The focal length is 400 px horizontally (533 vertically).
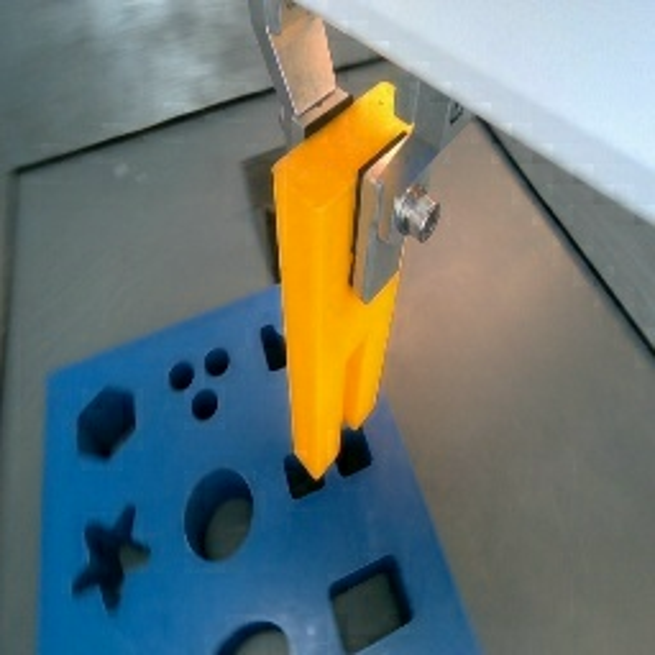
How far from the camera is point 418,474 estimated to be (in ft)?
1.001

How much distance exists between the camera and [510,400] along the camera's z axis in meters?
0.330

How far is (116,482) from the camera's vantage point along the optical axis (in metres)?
0.257

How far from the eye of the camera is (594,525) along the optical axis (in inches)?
11.27

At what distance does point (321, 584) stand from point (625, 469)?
0.807ft

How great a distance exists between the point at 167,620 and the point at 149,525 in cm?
4.3

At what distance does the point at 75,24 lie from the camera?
44.2 centimetres

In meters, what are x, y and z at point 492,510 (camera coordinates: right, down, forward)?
(0.127, 0.099, 0.293)

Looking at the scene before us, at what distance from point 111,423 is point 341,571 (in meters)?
0.195

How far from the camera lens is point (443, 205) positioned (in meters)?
0.425

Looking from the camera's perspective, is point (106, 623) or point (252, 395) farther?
point (252, 395)

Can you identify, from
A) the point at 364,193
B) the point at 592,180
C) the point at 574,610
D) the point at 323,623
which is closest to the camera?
the point at 592,180

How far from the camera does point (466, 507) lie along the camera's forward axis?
0.294 m

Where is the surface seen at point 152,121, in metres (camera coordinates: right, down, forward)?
(-0.207, -0.193, 0.491)

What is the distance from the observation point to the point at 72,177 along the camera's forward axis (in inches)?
18.06

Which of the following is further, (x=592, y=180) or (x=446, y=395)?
(x=446, y=395)

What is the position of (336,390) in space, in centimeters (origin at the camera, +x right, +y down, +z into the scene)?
(0.7, 2.0, 17.6)

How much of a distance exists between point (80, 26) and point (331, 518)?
0.480 meters

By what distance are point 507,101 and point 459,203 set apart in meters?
0.386

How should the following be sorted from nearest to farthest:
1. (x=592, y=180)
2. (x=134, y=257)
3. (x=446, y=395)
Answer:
(x=592, y=180) < (x=446, y=395) < (x=134, y=257)

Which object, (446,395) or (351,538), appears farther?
(446,395)

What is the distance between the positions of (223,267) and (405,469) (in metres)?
0.234

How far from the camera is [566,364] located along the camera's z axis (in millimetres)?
342
